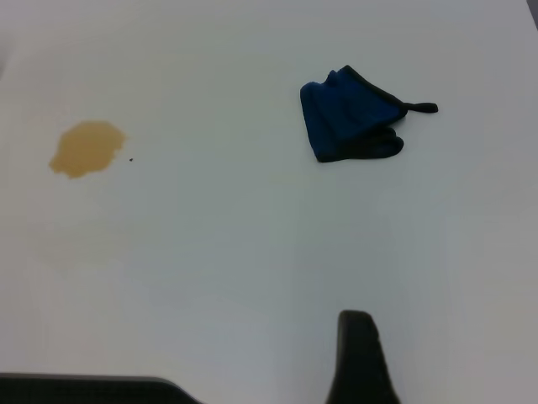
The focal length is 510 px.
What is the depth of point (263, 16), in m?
0.731
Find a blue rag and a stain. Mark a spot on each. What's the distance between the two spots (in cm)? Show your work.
Blue rag: at (348, 113), depth ≈ 61.0 cm
Stain: at (88, 146), depth ≈ 61.2 cm
Difference in the image plane ≈ 31.2 cm
Depth difference = 61.2 - 61.0 = 0.2 cm
Total distance = √(difference in the image plane² + depth difference²) = √(31.2² + 0.2²) = 31.2 cm
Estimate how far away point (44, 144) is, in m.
0.616
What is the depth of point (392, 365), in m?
0.458
